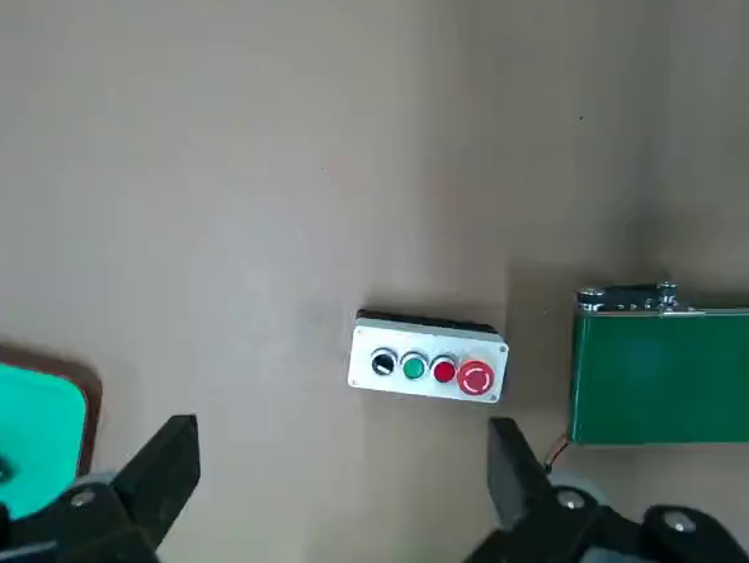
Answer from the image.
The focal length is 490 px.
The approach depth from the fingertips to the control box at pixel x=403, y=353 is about 37.2 cm.
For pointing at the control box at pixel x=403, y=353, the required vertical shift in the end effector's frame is down.
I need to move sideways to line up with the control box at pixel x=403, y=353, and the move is 3.5 cm right.
